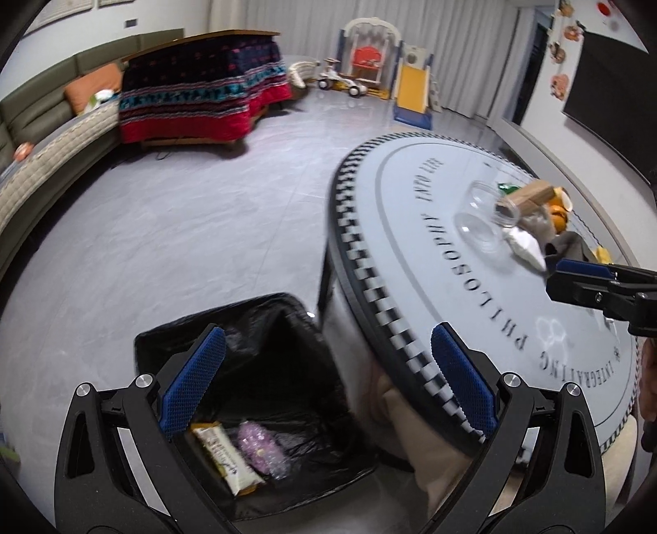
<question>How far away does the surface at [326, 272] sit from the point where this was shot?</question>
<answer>57.3 centimetres</answer>
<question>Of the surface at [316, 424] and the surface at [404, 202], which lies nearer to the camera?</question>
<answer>the surface at [404, 202]</answer>
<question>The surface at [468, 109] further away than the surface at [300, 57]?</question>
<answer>yes</answer>
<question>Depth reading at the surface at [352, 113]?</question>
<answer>188.5 centimetres</answer>
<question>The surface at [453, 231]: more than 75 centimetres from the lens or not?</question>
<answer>no</answer>
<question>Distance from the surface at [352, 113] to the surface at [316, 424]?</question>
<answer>214.8 centimetres</answer>
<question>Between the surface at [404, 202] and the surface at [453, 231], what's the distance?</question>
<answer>7.8 centimetres</answer>
